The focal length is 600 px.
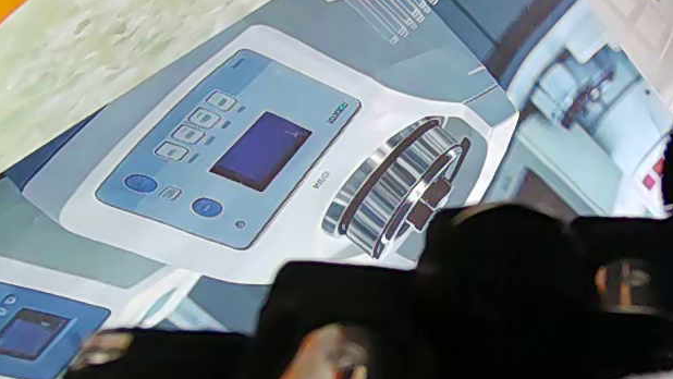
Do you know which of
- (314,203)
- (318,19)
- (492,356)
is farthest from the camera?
(318,19)

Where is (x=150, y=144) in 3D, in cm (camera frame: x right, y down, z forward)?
(-20.1, -4.7, 72.6)

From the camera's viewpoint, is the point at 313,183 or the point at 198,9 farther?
the point at 313,183

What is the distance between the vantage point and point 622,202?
117.0cm

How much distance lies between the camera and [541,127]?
1135 millimetres

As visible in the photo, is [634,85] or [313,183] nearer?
[313,183]

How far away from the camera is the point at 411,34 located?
3.487 ft

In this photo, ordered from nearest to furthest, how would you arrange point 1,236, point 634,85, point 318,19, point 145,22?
point 145,22 → point 1,236 → point 318,19 → point 634,85

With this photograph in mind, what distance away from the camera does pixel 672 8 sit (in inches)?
99.97

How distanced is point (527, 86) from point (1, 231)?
3.012 feet

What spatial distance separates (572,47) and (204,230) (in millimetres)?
888

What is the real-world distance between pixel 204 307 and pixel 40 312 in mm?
145

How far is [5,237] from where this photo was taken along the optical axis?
24.26 inches

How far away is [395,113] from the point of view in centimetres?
94.0

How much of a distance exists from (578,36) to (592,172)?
0.953 ft

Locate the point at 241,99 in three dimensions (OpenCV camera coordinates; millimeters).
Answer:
(-115, -111, 814)

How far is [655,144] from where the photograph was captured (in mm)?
1242

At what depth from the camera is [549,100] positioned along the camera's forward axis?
1.199 meters

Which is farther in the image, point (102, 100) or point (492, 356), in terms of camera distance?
point (102, 100)

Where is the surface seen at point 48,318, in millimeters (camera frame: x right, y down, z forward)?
(-261, 122, 596)

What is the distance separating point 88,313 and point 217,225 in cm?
16.3

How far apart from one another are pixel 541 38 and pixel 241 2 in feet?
2.617

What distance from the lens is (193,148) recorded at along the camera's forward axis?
748 millimetres
